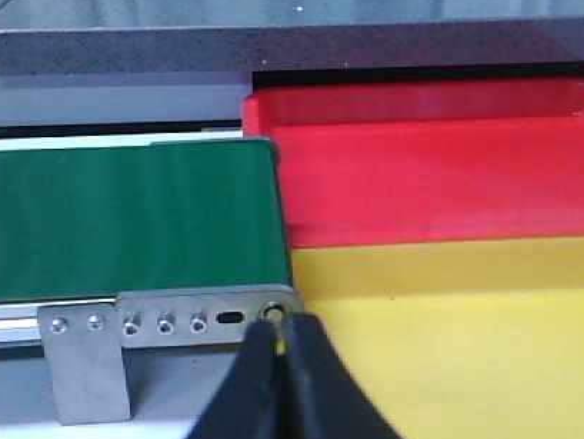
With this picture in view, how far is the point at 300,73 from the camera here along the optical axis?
2.004 ft

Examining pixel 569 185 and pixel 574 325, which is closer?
pixel 574 325

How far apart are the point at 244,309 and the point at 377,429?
0.230m

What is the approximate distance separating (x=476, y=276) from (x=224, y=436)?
1.151 feet

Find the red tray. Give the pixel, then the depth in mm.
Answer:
(466, 162), 556 mm

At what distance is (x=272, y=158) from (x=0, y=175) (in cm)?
15.6

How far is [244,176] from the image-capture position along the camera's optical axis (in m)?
0.396

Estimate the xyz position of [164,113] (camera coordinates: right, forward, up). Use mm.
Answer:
(-114, 622, 94)

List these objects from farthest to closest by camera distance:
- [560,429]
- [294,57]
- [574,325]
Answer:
[294,57] → [574,325] → [560,429]

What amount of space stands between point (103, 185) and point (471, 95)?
0.355 metres

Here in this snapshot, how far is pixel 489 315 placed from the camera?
1.304 ft

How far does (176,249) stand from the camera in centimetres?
33.5

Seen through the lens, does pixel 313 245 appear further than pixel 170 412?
Yes

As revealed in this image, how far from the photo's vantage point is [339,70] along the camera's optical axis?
610 millimetres

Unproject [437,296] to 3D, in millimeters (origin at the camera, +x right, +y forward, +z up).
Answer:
(84, 411, -44)

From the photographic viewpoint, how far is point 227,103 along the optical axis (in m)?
0.620

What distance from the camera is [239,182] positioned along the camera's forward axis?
391mm

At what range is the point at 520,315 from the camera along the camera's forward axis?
39.7cm
